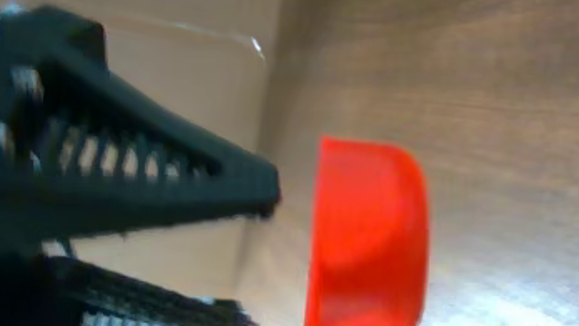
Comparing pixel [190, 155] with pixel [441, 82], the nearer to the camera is pixel [190, 155].
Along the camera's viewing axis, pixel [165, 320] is 18 centimeters out.
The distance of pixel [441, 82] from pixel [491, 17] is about 6 centimeters.
